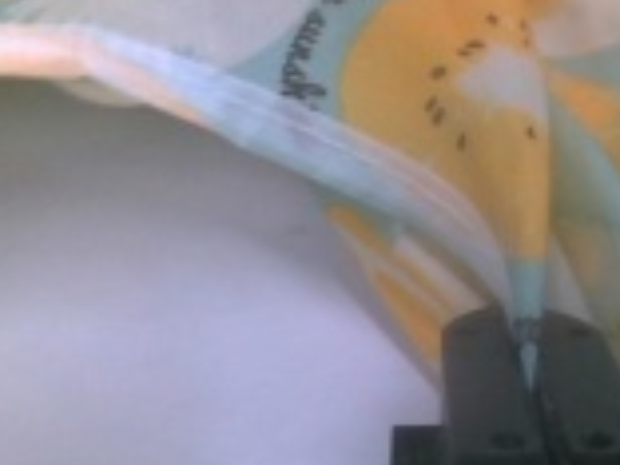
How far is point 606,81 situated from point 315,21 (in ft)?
0.18

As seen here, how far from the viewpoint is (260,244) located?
0.12 meters

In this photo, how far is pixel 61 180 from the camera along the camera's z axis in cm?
12.7

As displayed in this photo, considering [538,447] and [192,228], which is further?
[192,228]

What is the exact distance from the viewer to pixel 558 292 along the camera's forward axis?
10.2cm

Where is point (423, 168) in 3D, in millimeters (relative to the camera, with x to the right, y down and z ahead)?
(14, -8, 107)

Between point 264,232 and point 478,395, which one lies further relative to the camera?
point 264,232

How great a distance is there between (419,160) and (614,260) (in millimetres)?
27

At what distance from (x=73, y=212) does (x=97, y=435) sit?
3.6 centimetres

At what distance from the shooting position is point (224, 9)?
0.13 m

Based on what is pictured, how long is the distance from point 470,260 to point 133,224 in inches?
1.81

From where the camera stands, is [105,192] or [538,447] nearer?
[538,447]

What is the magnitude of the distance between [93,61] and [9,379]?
0.04 metres

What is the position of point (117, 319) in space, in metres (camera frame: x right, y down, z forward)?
(-0.022, 0.011, 0.106)

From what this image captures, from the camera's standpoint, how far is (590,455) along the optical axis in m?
0.07

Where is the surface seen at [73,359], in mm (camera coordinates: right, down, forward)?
(-26, 15, 102)

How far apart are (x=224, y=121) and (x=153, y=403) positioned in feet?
0.12

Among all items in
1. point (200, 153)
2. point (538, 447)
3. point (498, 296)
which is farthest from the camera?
point (200, 153)

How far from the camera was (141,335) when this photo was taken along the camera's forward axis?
0.341 ft

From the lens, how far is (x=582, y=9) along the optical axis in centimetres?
15.9

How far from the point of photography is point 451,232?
101 mm

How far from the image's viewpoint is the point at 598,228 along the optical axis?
10.7cm

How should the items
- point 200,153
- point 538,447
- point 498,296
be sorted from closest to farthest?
1. point 538,447
2. point 498,296
3. point 200,153
